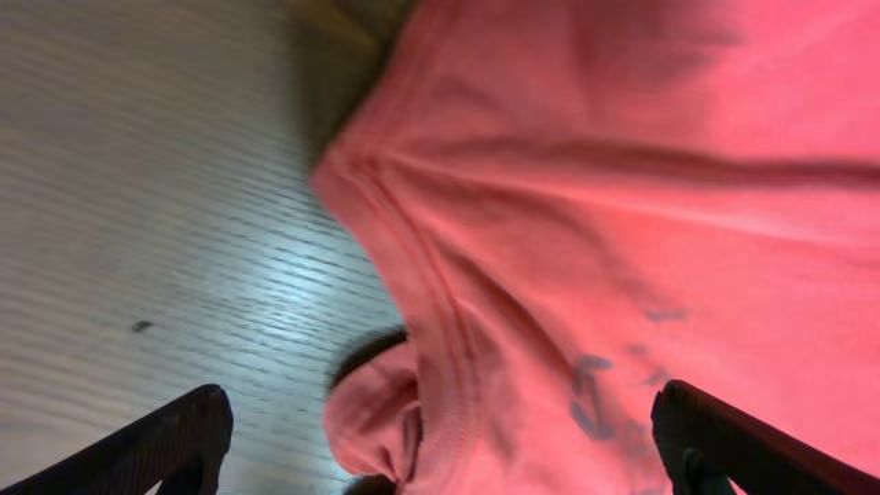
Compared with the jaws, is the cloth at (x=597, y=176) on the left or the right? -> right
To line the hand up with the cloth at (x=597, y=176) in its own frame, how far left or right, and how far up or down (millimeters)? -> right by 60, up by 21
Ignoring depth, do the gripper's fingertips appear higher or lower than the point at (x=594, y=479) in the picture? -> higher
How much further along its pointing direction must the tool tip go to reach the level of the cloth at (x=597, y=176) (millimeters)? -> 96
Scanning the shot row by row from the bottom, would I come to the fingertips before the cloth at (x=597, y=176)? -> yes
